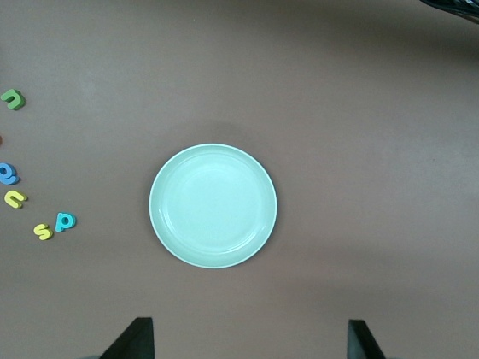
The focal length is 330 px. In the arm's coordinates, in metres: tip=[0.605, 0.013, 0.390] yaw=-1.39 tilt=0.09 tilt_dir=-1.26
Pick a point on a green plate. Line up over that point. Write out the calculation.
Green plate: at (213, 205)
Going straight down, the gripper lands at: (246, 218)
Error right in the picture ≈ -0.053 m
Error up in the picture ≈ 0.023 m
Picture right, in the arm's axes = (cos(yaw), sin(yaw)) = (cos(-1.39), sin(-1.39)) = (0.180, -0.984)
Picture up, in the arm's axes = (-sin(yaw), cos(yaw)) = (0.984, 0.180)
Move = error right × picture right + error up × picture up = -0.053 × (0.180, -0.984) + 0.023 × (0.984, 0.180) = (0.013, 0.056) m
New position = tip + move = (0.605, 0.013) + (0.013, 0.056) = (0.618, 0.069) m
Length of the move = √(0.013² + 0.056²) = 0.057 m
Lined up before moving (within 0.02 m)? 0.057 ≥ 0.02, so no
